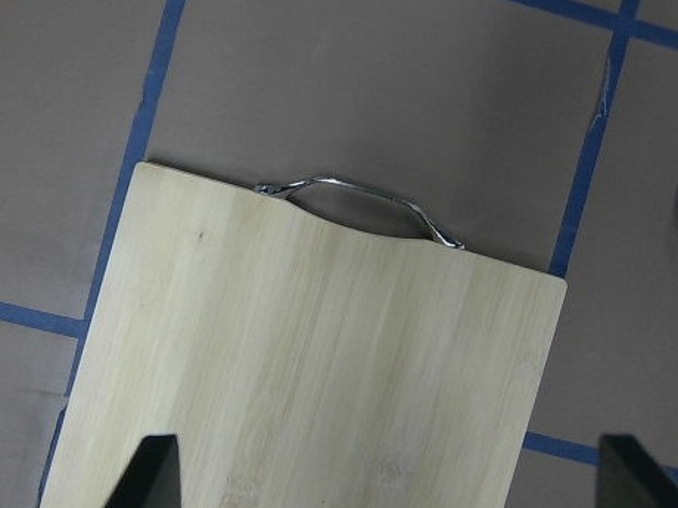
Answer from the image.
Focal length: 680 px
What is the remaining forward travel for the fingers to reach the bamboo cutting board at pixel (x=341, y=374)?
About 0.20 m.
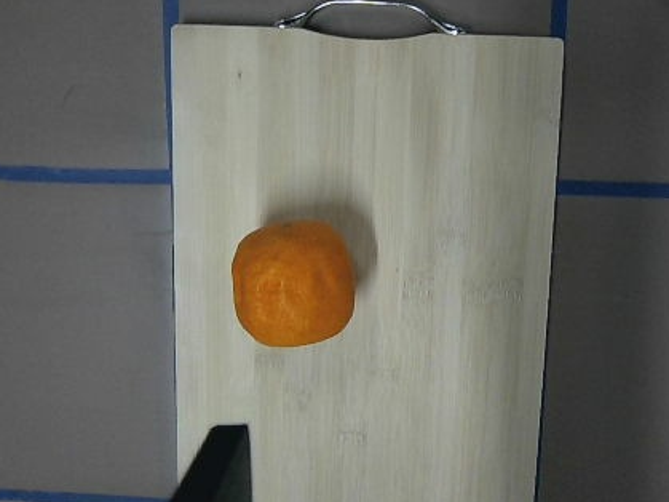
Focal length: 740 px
What is the remaining forward travel for the fingers to reach the bamboo cutting board at pixel (x=417, y=143)?
About 0.31 m.
